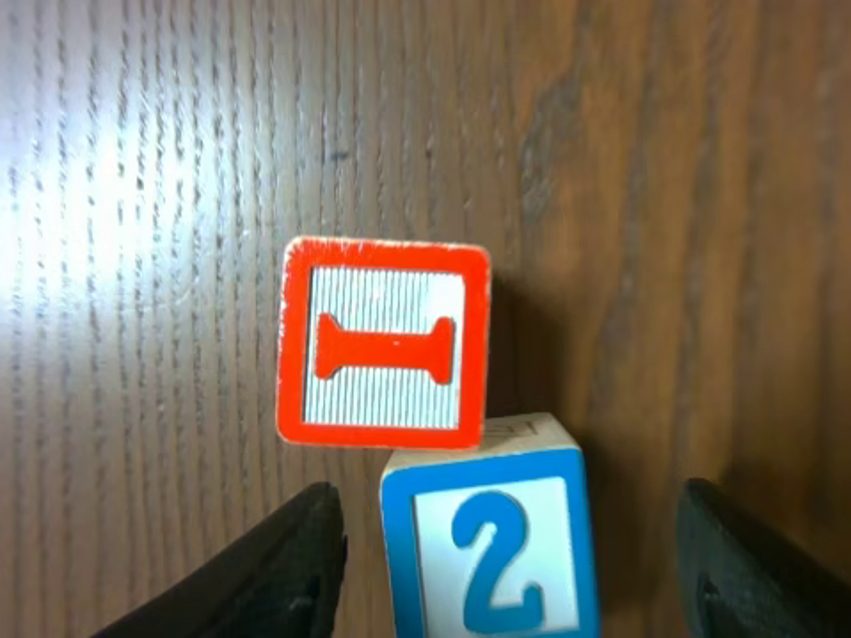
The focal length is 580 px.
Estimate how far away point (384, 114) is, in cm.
11.3
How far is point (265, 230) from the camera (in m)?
0.112
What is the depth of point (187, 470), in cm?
11.1
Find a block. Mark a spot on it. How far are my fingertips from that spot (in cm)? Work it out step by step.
Where the fingertips would meet: pixel (498, 527), depth ≈ 9.5 cm
Block: pixel (487, 523), depth ≈ 8.3 cm
Ahead = object depth − fingertip depth = 8.3 − 9.5 = -1.2 cm
Right of the fingertips ≈ -0.2 cm
Down from the fingertips ≈ -0.5 cm
Total distance = √(ahead² + right² + down²) = √((-1.2)² + (-0.2)² + (-0.5)²) = 1.3 cm
